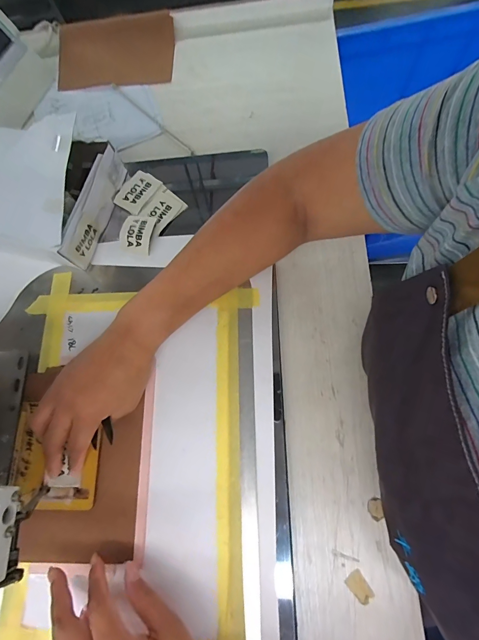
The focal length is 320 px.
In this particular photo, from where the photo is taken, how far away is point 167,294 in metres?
0.311

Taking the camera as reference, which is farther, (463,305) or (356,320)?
(356,320)

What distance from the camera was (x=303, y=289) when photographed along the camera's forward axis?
0.387 metres

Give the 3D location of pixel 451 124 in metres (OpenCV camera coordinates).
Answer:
(0.126, -0.116, 0.188)

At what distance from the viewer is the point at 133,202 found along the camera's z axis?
0.416m

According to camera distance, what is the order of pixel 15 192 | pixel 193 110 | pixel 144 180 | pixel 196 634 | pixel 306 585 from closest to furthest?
pixel 196 634, pixel 306 585, pixel 15 192, pixel 144 180, pixel 193 110

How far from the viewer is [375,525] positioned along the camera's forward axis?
30.9 cm

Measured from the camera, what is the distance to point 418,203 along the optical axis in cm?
22.8

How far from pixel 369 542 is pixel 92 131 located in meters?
0.650

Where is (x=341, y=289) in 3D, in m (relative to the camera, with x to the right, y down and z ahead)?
(0.123, -0.037, 0.378)

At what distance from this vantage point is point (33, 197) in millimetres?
358

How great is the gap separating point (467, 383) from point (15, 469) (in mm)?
414

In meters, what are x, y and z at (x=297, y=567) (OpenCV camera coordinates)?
(0.056, 0.240, 0.306)

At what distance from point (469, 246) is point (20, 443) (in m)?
0.446

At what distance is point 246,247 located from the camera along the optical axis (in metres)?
0.309

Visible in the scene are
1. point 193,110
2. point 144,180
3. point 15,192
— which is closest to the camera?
point 15,192

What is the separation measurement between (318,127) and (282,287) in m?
0.235

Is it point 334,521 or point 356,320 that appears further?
point 356,320

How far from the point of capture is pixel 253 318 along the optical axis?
1.185 feet

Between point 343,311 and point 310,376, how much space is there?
0.086 m

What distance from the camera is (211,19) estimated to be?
524 mm

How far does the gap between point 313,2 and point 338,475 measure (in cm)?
68.2

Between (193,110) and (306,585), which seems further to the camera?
(193,110)
